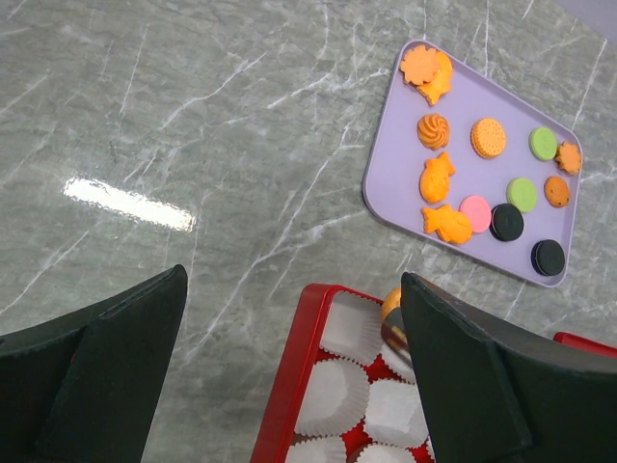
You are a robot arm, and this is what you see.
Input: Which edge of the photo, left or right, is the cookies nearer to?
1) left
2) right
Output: 2)
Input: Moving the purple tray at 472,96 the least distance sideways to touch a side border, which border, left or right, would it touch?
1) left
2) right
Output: 2)
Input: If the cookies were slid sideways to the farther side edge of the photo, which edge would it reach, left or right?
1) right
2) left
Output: 2)
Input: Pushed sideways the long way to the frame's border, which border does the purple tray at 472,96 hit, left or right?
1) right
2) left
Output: 2)
